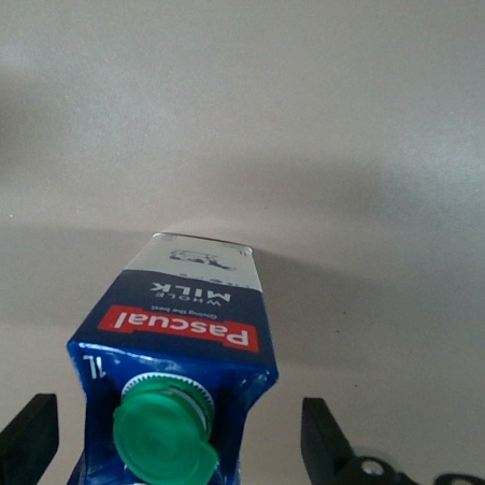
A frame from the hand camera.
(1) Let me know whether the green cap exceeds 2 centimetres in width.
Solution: yes
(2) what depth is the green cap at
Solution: approximately 12.4 centimetres
